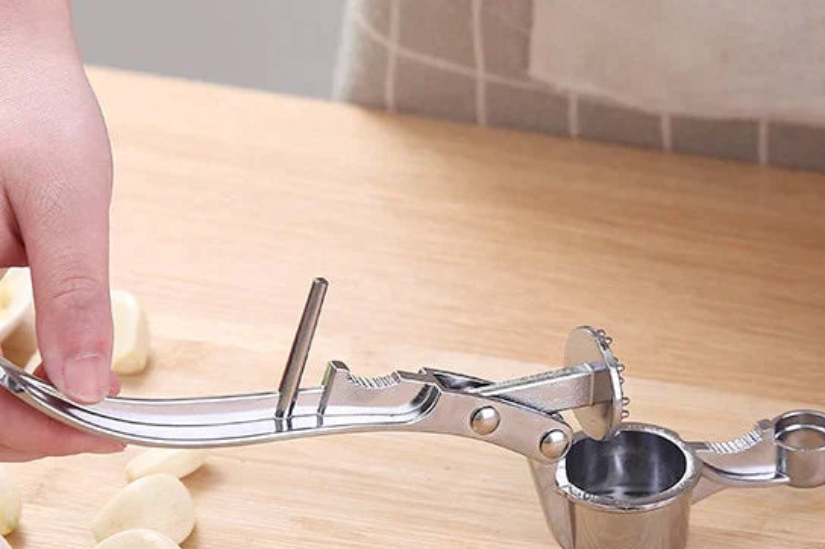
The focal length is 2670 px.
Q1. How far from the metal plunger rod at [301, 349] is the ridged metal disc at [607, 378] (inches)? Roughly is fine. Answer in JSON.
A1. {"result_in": 3}

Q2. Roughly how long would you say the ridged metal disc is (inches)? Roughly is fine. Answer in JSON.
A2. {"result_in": 1}

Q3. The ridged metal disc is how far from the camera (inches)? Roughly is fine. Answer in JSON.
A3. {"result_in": 26}

